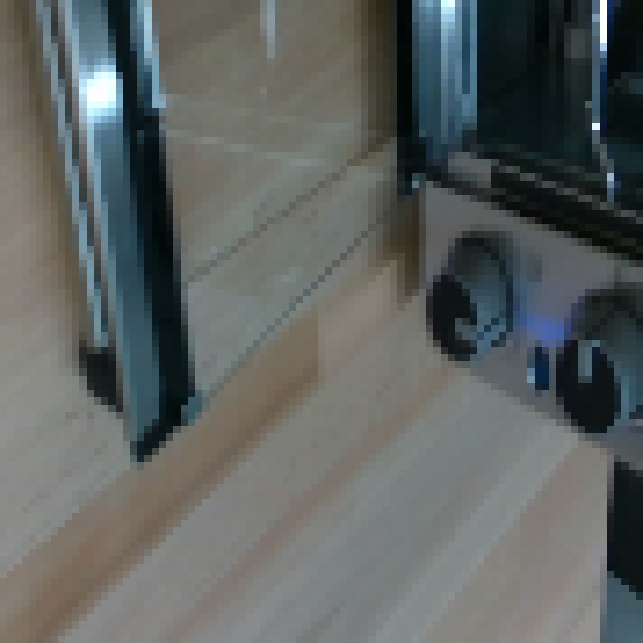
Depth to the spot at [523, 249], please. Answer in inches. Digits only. 15.6
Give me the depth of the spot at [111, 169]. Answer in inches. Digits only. 11.4
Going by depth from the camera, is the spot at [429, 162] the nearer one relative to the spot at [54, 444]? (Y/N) N
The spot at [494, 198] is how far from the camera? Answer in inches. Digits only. 15.9
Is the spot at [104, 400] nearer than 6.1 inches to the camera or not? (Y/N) N
